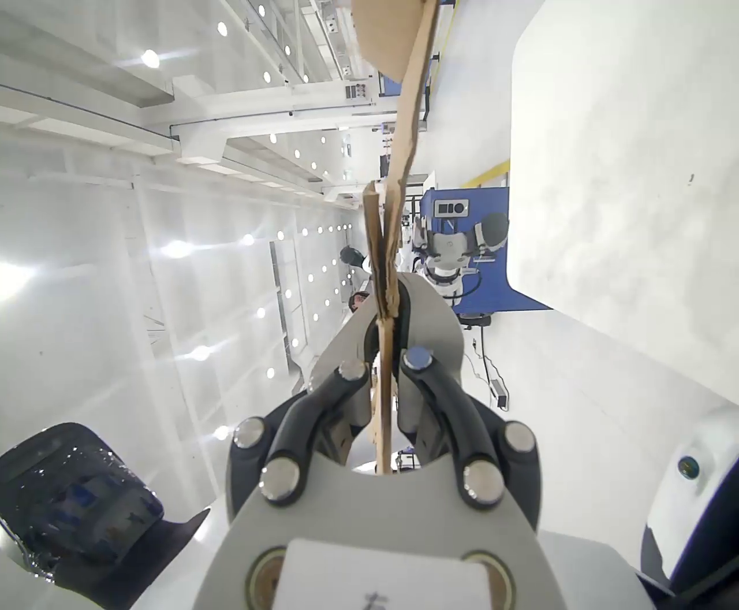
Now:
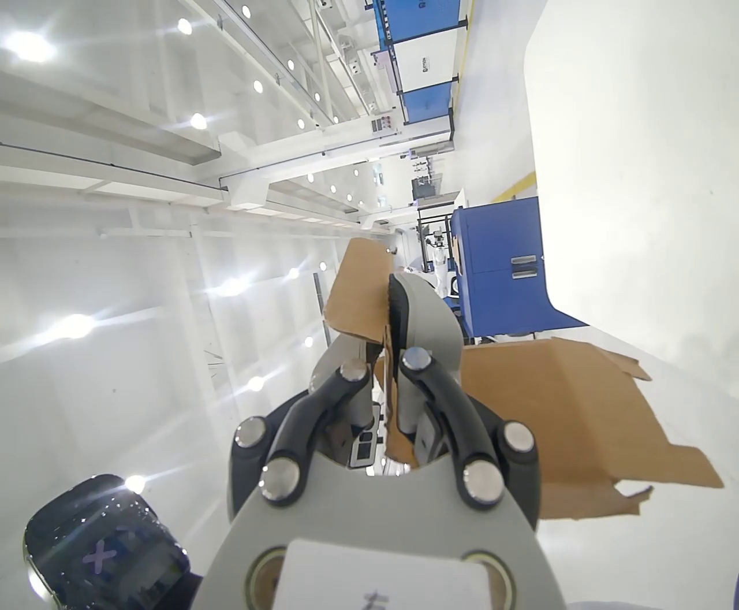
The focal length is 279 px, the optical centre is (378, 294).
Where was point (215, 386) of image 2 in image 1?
[155, 353]
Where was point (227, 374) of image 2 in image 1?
[169, 342]
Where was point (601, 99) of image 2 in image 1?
[577, 99]
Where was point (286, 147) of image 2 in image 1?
[250, 100]
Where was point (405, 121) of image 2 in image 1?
[381, 92]
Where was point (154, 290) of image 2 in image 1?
[89, 244]
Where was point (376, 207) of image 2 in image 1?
[341, 179]
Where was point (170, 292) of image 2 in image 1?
[107, 248]
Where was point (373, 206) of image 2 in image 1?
[338, 178]
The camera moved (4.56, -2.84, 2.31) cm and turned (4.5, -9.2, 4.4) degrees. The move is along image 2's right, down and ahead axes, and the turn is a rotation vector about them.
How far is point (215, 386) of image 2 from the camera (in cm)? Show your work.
Match in image 1: (155, 353)
Lens distortion: too large to triangulate
Depth by eye: about 385.1 cm
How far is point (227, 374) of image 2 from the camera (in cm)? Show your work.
Match in image 1: (169, 342)
Lens distortion: too large to triangulate
Depth by eye: about 405.7 cm
